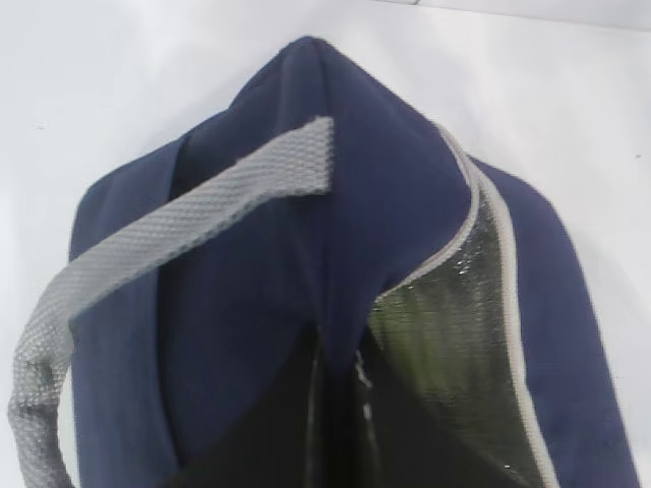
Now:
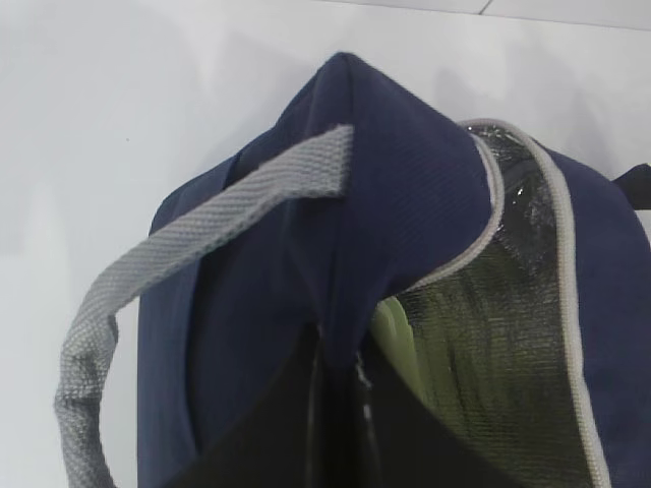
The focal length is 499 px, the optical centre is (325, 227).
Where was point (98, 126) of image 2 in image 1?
[35, 116]
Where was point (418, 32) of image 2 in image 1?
[371, 20]
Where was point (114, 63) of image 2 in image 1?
[53, 50]
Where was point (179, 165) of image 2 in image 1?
[123, 155]
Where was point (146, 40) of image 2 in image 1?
[88, 26]
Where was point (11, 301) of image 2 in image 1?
out of view
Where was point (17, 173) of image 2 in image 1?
out of view
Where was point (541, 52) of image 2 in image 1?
[494, 41]
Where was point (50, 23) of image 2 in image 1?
out of view
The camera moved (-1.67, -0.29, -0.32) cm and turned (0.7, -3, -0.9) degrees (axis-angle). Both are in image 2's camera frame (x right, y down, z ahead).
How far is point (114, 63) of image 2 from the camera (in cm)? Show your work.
In image 1: (53, 50)
Lens distortion: small
With the camera's turn undone = (53, 50) rotated by (-0.7, 3, 0.9) degrees = (90, 57)
Parallax in x = 90 - 114 = -24 px
Pixels from centre = 90 - 325 = -235 px
Depth = (focal length * move right - pixels from centre * move ahead) / parallax = (499 * (-1.67) - (-235) * (-0.32)) / (-24) = (-833.33 - 75.2) / (-24) = -908.53 / (-24) = 37.9 cm
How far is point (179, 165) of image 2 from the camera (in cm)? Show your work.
In image 1: (123, 155)
Lens distortion: small
With the camera's turn undone = (123, 155) rotated by (-0.7, 3, 0.9) degrees = (154, 160)
Parallax in x = 154 - 179 = -25 px
Pixels from centre = 154 - 325 = -171 px
Depth = (focal length * move right - pixels from centre * move ahead) / parallax = (499 * (-1.67) - (-171) * (-0.32)) / (-25) = (-833.33 - 54.72) / (-25) = -888.05 / (-25) = 35.5 cm
